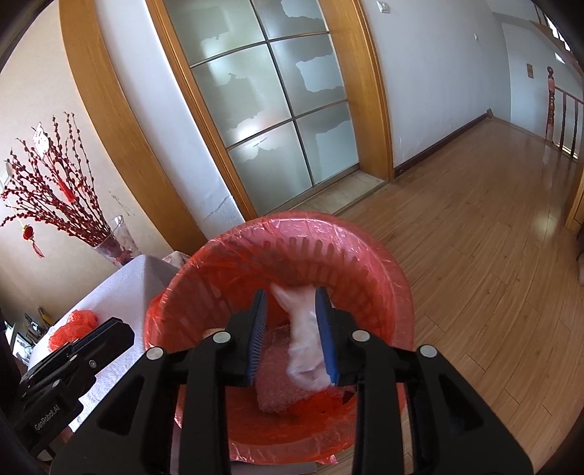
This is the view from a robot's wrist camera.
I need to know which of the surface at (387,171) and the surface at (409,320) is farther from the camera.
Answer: The surface at (387,171)
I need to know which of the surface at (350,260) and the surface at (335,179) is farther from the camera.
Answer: The surface at (335,179)
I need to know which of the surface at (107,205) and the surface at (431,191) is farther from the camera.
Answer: The surface at (431,191)
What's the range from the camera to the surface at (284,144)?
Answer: 1.28 meters
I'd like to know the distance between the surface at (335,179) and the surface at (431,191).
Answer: 0.69 meters
